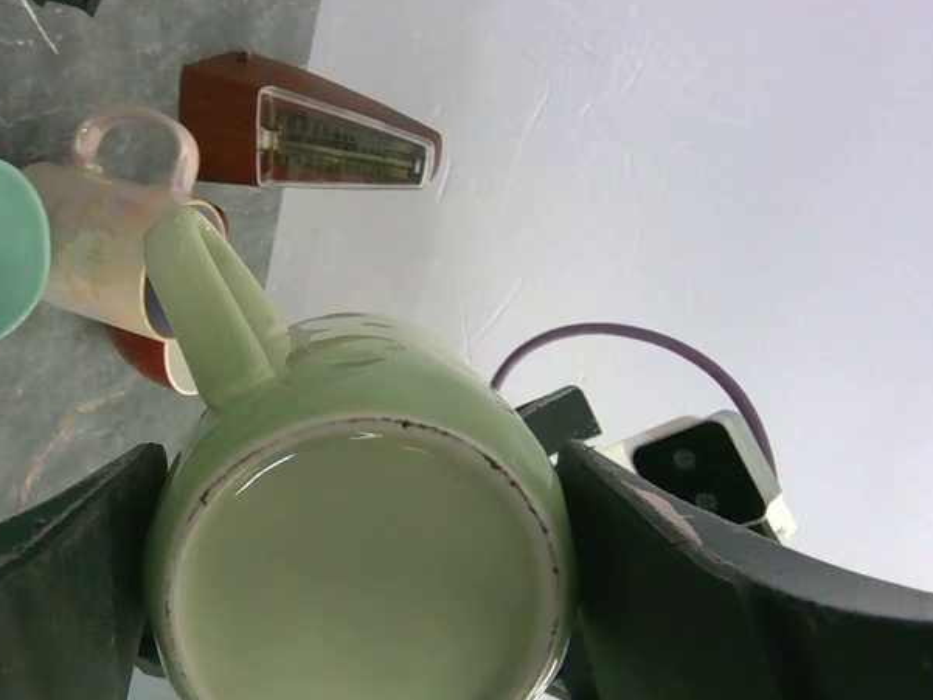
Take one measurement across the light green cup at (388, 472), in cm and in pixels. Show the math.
Real span ≈ 6.7 cm
Opposite edges: (173, 472), (553, 472)
Span in the image = 553 - 173 = 380 px
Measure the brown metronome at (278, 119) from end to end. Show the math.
Real span ≈ 18.7 cm
Opposite edges: (180, 117), (416, 122)
Span in the image = sqrt((416 - 180)^2 + (122 - 117)^2) = 236 px
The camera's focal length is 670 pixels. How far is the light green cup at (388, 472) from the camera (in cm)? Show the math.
Depth = focal length * real span / span in the image = 670 * 6.7 / 380 = 11.8 cm
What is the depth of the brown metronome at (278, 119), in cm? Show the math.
Depth = focal length * real span / span in the image = 670 * 18.7 / 236 = 53.1 cm
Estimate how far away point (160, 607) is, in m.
0.114
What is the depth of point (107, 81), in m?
0.449
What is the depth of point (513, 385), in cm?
74.7
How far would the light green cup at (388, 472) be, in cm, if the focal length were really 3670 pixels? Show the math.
Depth = focal length * real span / span in the image = 3670 * 6.7 / 380 = 64.7 cm
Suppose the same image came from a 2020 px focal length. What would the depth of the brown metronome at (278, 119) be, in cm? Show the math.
Depth = focal length * real span / span in the image = 2020 * 18.7 / 236 = 160.1 cm
